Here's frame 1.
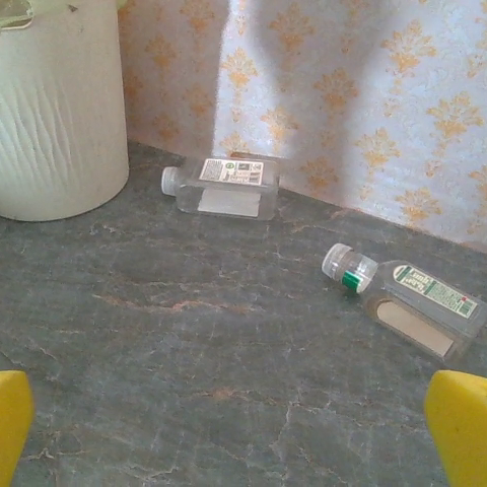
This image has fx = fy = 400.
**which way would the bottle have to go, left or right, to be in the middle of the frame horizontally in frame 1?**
left

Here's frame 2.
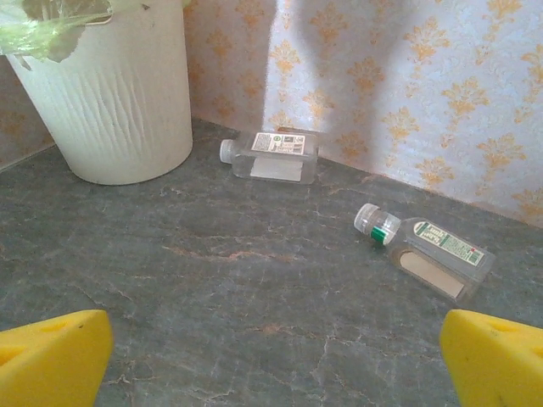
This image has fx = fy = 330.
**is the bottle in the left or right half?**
right

